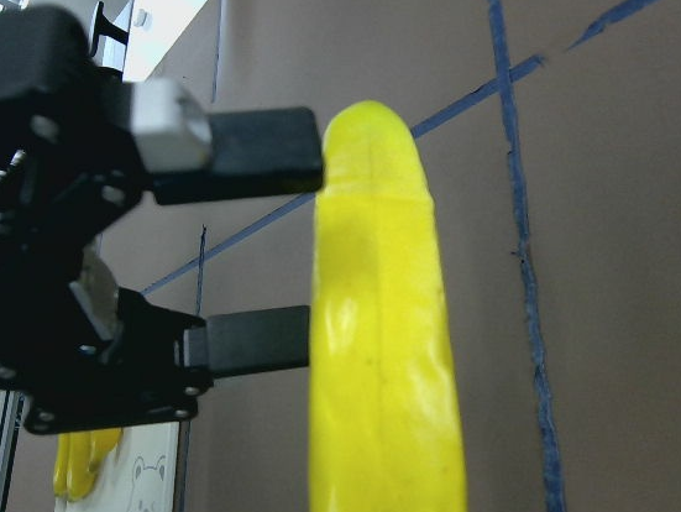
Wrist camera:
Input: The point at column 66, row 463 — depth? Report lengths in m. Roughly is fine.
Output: 0.75 meters.
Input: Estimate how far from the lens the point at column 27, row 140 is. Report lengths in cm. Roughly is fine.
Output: 12 centimeters.
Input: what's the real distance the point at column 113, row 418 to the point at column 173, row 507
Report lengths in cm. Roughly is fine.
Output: 40 centimeters.
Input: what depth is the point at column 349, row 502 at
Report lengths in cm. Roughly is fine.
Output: 12 centimeters.
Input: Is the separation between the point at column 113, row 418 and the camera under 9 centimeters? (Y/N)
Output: N.
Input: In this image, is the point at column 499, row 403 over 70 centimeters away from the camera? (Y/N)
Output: N.
